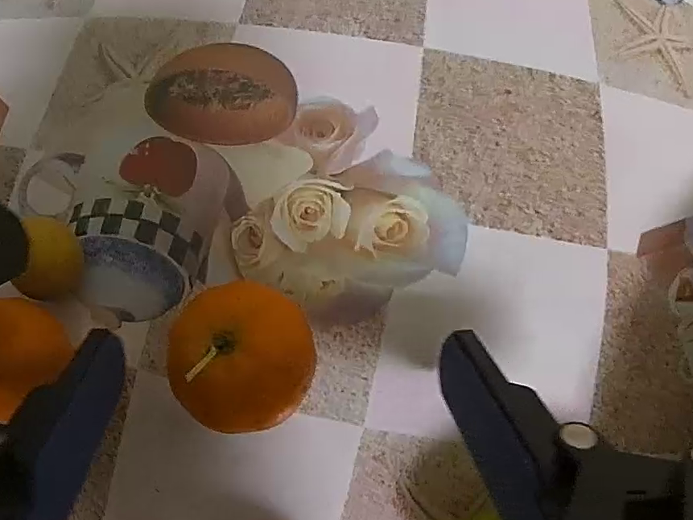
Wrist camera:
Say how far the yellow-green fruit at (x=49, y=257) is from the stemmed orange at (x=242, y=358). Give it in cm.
Roughly 6.7 cm
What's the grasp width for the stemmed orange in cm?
Roughly 3.6 cm
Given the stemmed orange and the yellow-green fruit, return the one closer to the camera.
The stemmed orange
